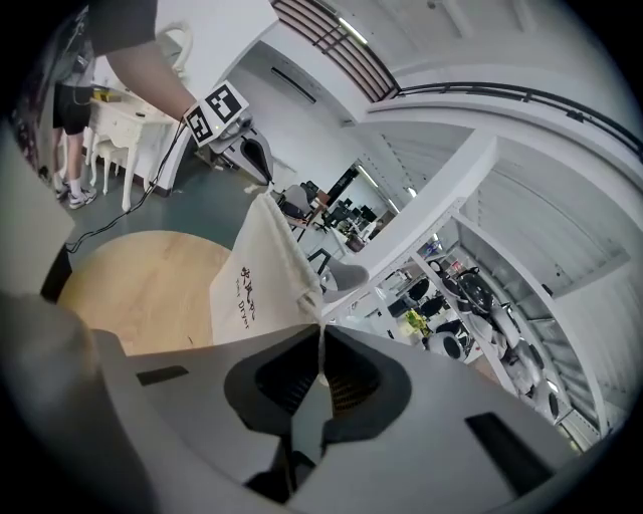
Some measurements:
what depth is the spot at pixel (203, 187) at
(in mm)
The spot at pixel (203, 187) sits about 1755 millimeters away.
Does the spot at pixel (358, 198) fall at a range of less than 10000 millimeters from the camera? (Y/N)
Y
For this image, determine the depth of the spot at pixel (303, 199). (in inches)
Roughly 81.1 inches.
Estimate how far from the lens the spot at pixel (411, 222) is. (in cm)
The depth is 102.0 centimeters.
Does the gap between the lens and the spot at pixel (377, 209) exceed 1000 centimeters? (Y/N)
N
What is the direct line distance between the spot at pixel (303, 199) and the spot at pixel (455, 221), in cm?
About 176.8 centimeters apart.
